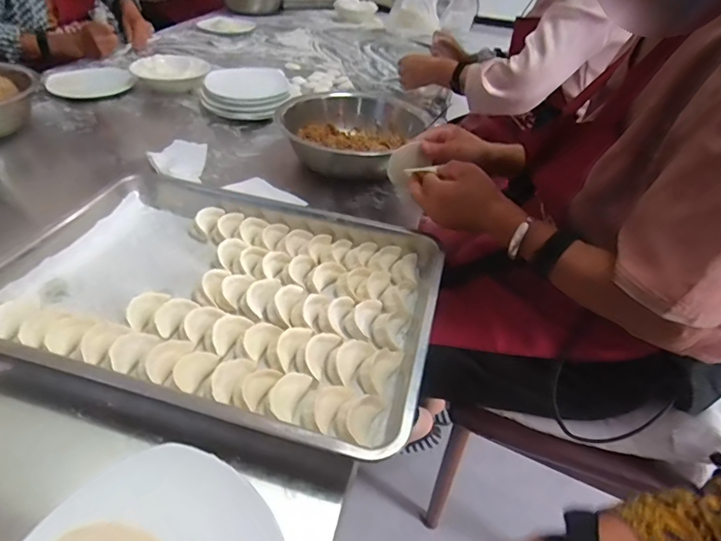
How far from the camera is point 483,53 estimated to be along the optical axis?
1.251 m

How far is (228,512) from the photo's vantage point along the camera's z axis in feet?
1.154

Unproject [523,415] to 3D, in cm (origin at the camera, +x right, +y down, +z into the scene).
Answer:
(23.8, 21.2, 66.9)

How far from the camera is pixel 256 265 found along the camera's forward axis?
1.967 ft

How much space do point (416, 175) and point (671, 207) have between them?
323 millimetres

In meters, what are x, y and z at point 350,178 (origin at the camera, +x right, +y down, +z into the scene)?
(-0.017, -0.156, 0.775)

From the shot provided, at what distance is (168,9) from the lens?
2040 mm

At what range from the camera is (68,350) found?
46.5cm

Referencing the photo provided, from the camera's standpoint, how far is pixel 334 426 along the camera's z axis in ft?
1.427

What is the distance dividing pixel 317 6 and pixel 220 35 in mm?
706

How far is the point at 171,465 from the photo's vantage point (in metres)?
0.361

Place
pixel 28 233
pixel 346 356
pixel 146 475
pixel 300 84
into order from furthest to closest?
pixel 300 84
pixel 28 233
pixel 346 356
pixel 146 475

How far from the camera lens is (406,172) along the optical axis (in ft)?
2.161

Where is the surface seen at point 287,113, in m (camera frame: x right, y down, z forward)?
(-0.137, -0.292, 0.845)

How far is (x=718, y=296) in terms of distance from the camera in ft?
1.329

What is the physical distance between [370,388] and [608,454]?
0.402 m

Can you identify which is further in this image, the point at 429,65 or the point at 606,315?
the point at 429,65

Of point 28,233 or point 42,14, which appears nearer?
point 28,233

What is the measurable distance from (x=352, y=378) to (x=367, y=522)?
25.09 inches

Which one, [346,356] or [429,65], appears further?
[429,65]

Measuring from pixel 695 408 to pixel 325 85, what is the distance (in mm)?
1057

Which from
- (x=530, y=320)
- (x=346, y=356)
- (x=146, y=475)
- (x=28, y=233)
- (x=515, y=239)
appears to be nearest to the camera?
(x=146, y=475)

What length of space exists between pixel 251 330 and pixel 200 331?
5.6 centimetres
